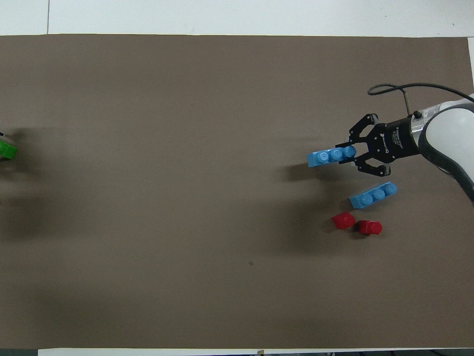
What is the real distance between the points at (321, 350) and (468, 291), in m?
0.385
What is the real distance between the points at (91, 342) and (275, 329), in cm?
44.4
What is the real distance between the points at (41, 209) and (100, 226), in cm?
15.5
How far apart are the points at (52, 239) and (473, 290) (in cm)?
103.6
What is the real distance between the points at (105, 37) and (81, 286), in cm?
64.2
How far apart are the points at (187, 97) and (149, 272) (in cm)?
45.6
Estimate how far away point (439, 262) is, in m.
0.837
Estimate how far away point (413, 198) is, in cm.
85.0
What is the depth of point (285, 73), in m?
0.889
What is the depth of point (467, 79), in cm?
88.3
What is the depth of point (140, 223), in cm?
84.8
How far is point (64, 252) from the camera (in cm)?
84.0
